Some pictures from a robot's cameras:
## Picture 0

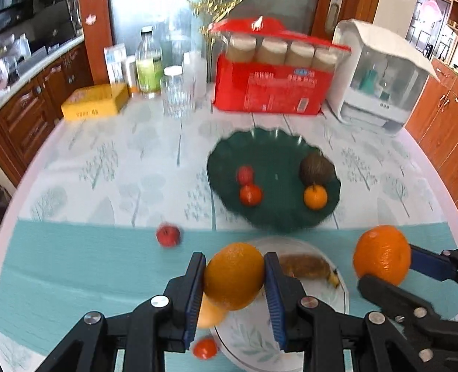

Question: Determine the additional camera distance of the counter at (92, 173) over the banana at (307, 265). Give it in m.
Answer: Roughly 0.114 m.

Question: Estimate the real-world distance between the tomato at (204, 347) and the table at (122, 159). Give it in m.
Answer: Roughly 0.364 m.

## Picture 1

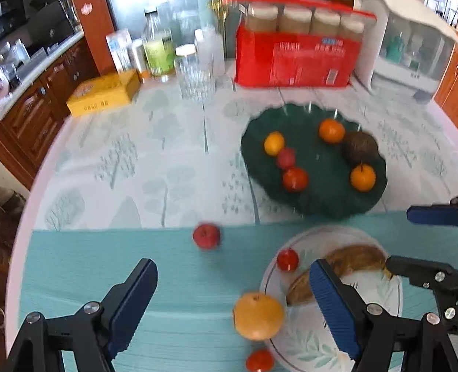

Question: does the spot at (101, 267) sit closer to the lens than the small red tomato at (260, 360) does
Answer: No.

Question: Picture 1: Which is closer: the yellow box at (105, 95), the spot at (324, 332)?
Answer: The spot at (324, 332).

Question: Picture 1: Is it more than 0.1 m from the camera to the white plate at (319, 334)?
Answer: Yes.

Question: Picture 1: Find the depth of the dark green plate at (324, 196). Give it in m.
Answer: Roughly 0.304 m.

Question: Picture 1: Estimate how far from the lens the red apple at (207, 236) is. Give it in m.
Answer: Roughly 0.257 m.

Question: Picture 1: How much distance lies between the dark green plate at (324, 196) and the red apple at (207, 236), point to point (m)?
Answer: Roughly 0.174 m.

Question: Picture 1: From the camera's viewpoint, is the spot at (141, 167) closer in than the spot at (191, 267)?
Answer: No.

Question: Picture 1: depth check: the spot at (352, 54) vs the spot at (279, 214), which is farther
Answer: The spot at (352, 54).

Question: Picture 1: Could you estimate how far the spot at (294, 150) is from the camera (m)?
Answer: Roughly 0.353 m.

